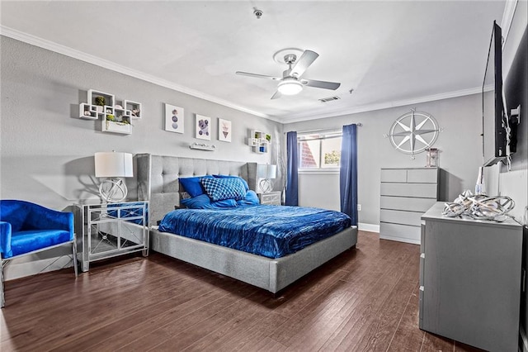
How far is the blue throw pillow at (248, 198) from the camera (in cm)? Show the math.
Opposite edges: (236, 201), (259, 201)
Real span ≈ 38.5 cm
Span in the image = 259 − 236 = 23 px
Focal length ≈ 250 px
Distance = focal length × real span ÷ span in the image = 250 × 38.5 ÷ 23 = 418.5 cm
